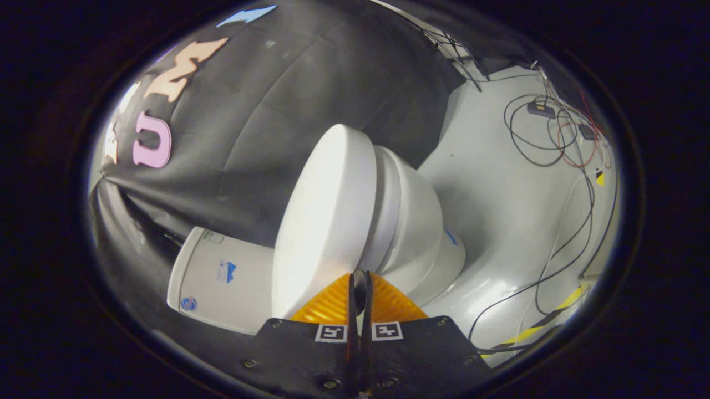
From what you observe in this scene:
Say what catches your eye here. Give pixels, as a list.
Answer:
- black cloth wall (266, 110)
- pale floor (500, 183)
- white tank (222, 282)
- toilet lid (327, 221)

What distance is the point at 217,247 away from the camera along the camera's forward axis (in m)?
0.452

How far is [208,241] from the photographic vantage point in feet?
1.461
